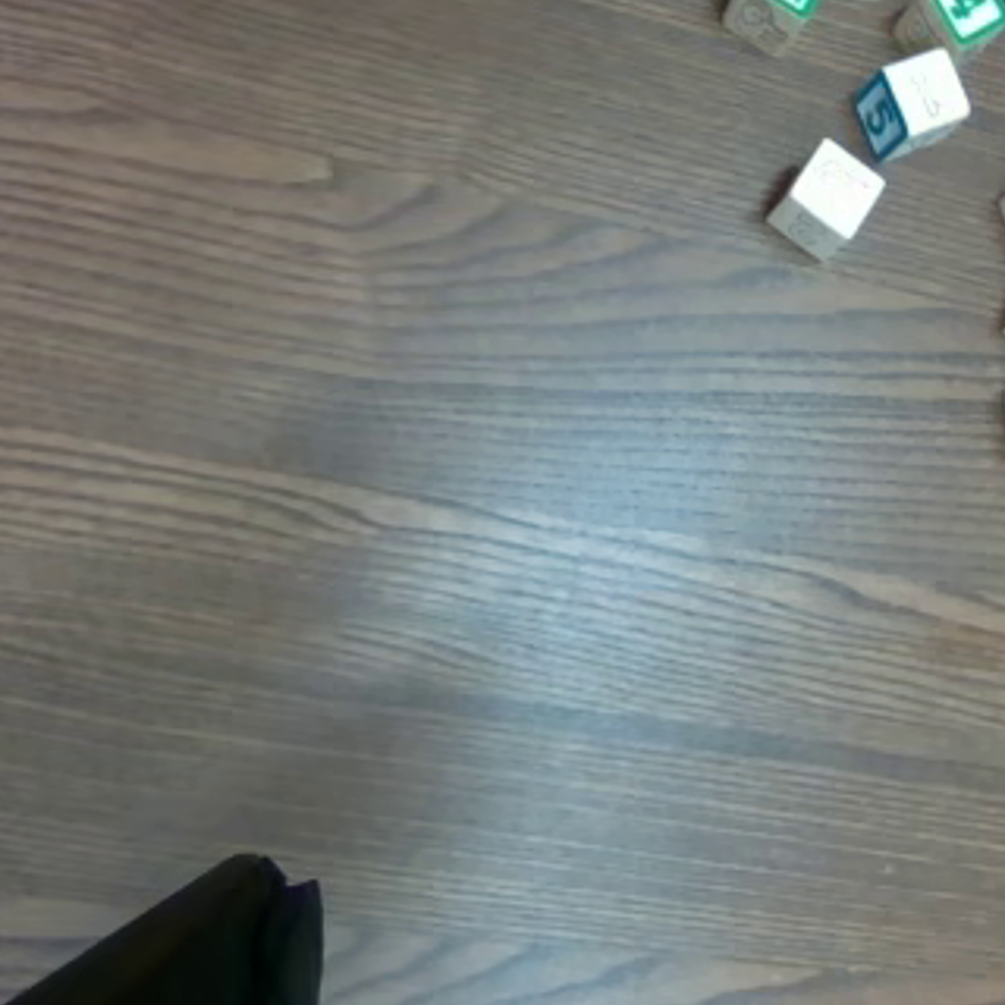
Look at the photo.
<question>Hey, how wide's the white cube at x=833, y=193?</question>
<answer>Around 31 mm across.</answer>
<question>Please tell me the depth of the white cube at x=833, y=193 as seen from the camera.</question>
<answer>Looks like 396 mm.</answer>
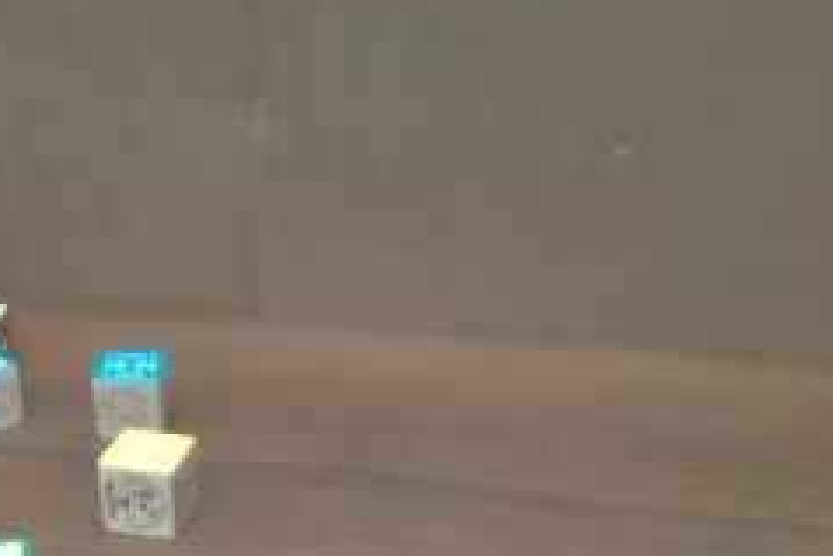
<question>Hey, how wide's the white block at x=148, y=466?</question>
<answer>Around 36 mm across.</answer>
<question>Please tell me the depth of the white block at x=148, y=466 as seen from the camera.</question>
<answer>Looks like 440 mm.</answer>
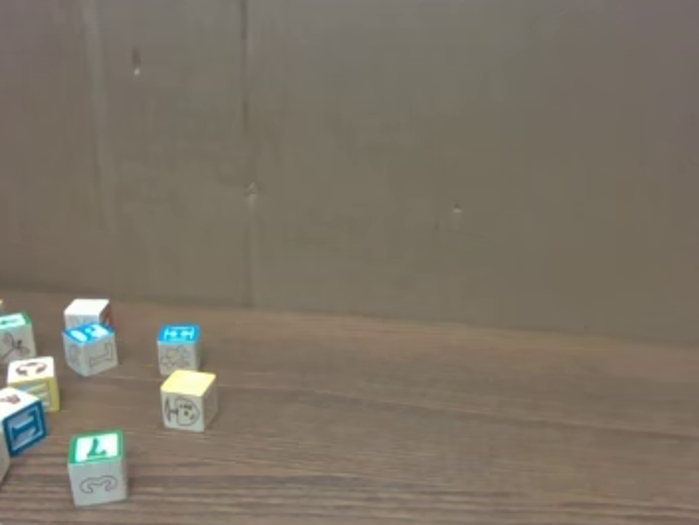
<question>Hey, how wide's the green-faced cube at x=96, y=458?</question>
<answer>Around 31 mm across.</answer>
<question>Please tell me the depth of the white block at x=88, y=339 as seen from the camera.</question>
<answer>Looks like 502 mm.</answer>
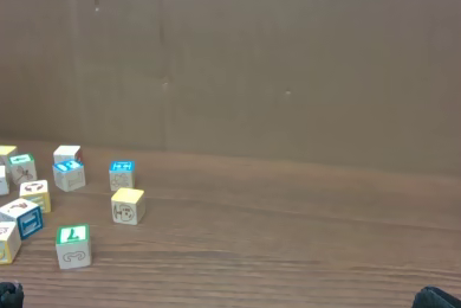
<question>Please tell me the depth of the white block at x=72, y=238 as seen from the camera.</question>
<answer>Looks like 369 mm.</answer>
